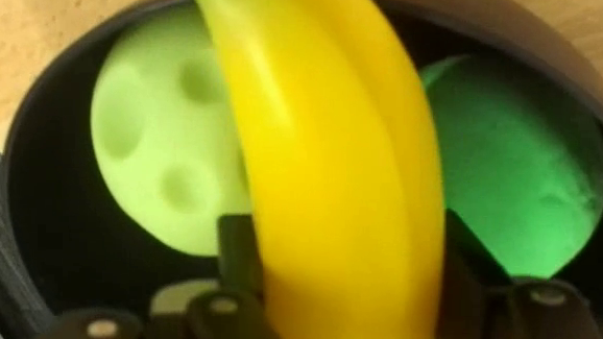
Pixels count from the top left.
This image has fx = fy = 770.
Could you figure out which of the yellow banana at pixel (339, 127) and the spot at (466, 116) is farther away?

The spot at (466, 116)

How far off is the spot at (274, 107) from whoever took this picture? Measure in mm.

Around 131 mm

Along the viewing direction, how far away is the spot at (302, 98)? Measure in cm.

Around 13 cm

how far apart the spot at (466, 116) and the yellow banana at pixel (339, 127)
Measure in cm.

Around 6 cm

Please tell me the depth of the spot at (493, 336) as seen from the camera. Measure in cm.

Around 13 cm

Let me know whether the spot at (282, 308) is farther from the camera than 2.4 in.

Yep

